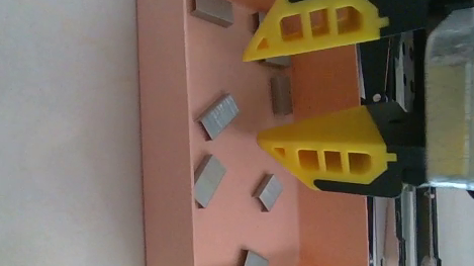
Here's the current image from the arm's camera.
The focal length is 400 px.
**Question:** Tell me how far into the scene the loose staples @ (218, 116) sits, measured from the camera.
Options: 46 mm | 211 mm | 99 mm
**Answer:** 211 mm

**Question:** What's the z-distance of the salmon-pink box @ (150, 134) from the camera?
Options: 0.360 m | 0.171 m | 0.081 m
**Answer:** 0.171 m

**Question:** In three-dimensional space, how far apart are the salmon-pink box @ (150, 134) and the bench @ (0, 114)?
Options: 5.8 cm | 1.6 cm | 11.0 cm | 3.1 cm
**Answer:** 5.8 cm

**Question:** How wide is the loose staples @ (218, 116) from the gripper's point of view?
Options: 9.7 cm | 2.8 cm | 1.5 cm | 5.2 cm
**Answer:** 1.5 cm

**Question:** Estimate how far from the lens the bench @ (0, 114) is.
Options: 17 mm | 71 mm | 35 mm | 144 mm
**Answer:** 144 mm

